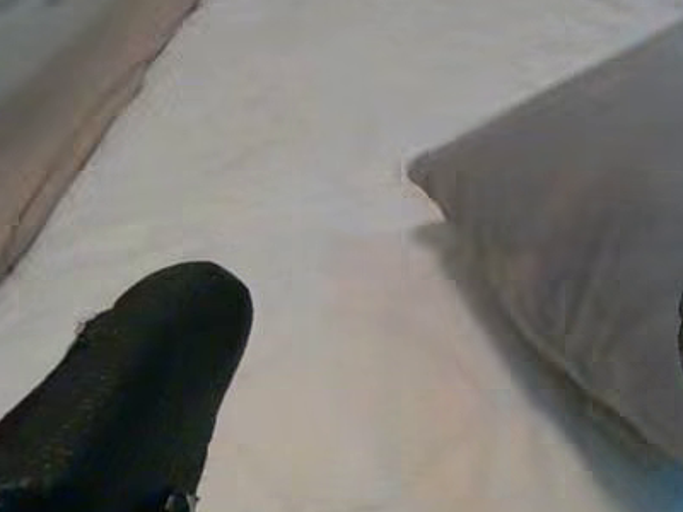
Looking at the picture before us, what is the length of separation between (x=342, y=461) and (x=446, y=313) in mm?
110

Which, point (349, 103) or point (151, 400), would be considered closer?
point (151, 400)

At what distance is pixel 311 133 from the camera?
59.4 centimetres

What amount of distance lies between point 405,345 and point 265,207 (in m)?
0.18

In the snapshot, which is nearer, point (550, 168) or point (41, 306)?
point (550, 168)

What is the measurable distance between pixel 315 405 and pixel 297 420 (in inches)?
0.46

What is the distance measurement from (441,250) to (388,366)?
0.10 metres

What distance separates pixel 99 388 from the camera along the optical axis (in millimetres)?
70

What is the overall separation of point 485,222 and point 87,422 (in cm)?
29.0

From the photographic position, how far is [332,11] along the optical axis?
837 mm

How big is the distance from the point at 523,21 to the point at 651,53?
1.481ft

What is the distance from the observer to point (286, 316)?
1.344 feet

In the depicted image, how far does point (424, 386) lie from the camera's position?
354mm

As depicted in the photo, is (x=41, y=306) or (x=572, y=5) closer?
(x=41, y=306)

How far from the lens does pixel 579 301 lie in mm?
273

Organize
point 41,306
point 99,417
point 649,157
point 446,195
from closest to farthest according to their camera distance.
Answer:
point 99,417
point 649,157
point 446,195
point 41,306

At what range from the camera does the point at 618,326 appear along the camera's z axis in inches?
9.96

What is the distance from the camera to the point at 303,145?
22.79 inches

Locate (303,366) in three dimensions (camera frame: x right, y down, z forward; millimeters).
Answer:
(-20, 59, 376)

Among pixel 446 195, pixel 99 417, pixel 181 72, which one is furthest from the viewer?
pixel 181 72

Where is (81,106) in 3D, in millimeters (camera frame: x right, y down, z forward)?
(-234, -135, 657)

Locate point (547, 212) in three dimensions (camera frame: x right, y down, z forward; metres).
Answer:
(0.089, -0.018, 0.296)

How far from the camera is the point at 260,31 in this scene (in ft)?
2.68
